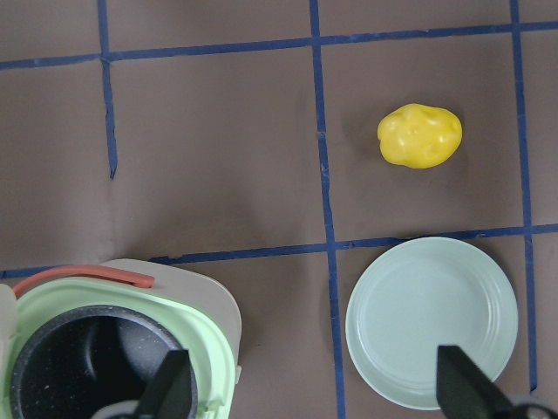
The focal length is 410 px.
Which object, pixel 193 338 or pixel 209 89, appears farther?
pixel 209 89

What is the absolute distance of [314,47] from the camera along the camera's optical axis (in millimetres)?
471

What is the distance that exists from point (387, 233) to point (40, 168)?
0.41 metres

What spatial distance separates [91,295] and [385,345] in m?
0.33

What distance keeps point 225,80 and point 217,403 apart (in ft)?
1.11

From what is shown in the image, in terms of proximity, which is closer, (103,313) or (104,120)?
(103,313)

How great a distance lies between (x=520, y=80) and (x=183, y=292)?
0.45 meters

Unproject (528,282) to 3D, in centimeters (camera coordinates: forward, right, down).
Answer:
(48.4, 29.7, 8.7)

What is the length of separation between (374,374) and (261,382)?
13.3 cm

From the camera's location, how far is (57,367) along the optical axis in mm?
350

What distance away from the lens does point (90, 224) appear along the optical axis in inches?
18.58

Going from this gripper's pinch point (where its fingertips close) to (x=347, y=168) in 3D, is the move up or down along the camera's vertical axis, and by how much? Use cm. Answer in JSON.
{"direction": "up", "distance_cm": 10.6}

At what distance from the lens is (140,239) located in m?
0.47

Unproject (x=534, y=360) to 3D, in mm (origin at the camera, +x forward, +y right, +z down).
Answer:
(487, 306, 183)

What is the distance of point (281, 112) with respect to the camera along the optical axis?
0.47 metres

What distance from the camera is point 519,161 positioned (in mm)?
479

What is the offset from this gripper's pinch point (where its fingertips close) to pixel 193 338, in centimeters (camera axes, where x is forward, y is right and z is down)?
(13.8, -7.6, 3.7)

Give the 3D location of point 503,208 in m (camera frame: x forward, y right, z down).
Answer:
(0.481, 0.264, -0.002)

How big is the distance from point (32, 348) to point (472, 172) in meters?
0.47

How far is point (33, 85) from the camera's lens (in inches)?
18.38

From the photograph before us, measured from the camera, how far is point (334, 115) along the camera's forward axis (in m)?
0.47

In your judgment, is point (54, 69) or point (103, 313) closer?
point (103, 313)

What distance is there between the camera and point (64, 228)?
0.47 m

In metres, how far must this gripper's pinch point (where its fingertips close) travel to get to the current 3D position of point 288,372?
0.35

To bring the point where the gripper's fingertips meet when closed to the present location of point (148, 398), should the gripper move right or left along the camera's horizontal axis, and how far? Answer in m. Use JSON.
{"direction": "left", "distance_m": 0.049}
